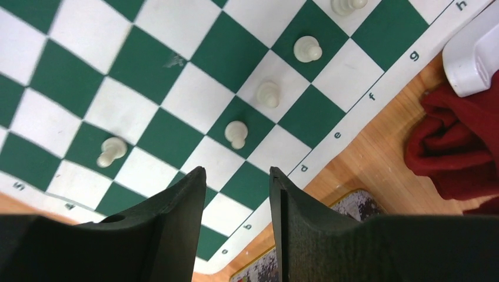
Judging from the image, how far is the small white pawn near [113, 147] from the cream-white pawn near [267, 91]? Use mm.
113 millimetres or so.
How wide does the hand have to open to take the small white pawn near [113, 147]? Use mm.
22 millimetres wide.
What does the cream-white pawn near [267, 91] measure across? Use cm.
It measures about 1.5 centimetres.
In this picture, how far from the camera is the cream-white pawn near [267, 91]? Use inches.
It's 6.5 inches away.
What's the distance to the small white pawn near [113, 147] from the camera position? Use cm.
About 17.5 centimetres.
